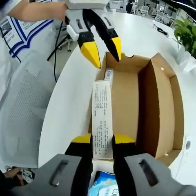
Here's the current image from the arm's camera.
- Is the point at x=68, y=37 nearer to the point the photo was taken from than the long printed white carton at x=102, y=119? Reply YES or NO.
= NO
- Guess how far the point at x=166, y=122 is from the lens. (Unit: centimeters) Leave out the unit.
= 17.0
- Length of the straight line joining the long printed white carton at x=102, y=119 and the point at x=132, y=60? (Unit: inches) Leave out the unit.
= 9.0
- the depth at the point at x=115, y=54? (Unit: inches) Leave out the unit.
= 5.9
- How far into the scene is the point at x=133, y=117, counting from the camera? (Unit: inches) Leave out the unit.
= 9.7
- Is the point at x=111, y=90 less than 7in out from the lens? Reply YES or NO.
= NO
